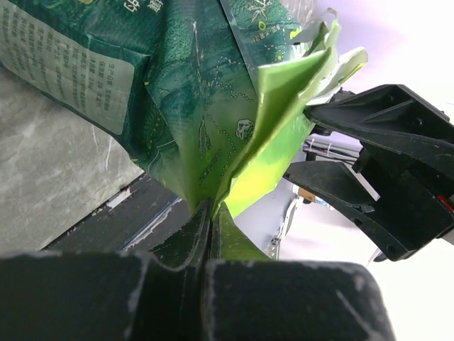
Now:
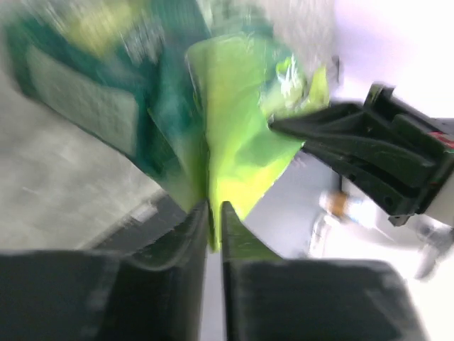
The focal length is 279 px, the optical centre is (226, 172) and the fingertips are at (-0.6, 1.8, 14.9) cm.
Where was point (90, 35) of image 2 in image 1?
out of view
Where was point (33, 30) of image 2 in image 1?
out of view
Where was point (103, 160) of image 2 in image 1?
[76, 139]
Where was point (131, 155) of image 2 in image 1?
[120, 136]
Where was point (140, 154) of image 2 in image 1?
[129, 134]
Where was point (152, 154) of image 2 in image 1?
[141, 134]
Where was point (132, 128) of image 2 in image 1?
[126, 106]
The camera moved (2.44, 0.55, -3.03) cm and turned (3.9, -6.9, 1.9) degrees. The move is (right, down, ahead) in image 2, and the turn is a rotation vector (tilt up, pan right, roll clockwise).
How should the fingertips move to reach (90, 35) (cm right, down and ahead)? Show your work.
Match in image 1: out of view, so can't triangulate
Depth by eye ~ 17.1 cm
Right of the camera = (x - centre x) * depth / focal length = (90 - 226) * 17.1 / 279 = -8.3 cm
Down from the camera = (y - centre y) * depth / focal length = (35 - 172) * 17.1 / 279 = -8.4 cm
From the fingertips = (right, down, depth) - fingertips = (-8.3, -8.4, 17.1) - (-0.6, 1.8, 14.9) = (-7.7, -10.2, 2.2) cm
Is that point where the fingertips would close? no
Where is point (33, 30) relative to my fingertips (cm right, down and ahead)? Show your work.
Match in image 1: out of view, so can't triangulate
Depth by eye ~ 18.0 cm
Right of the camera ~ -12.6 cm
Down from the camera ~ -9.3 cm
From the fingertips = (right, down, depth) - fingertips = (-12.6, -9.3, 18.0) - (-0.6, 1.8, 14.9) = (-12.0, -11.1, 3.1) cm
Is that point where the fingertips would close? no
